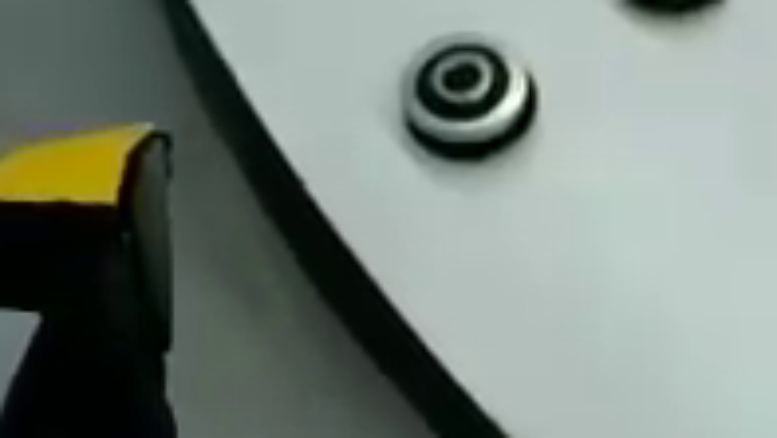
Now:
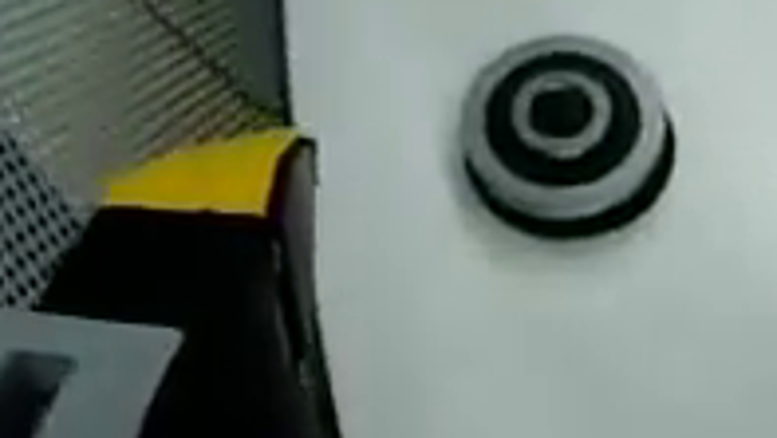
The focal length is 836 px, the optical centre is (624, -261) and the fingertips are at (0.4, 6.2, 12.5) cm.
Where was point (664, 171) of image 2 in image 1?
[532, 99]
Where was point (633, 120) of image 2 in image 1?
[505, 73]
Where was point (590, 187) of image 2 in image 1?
[490, 118]
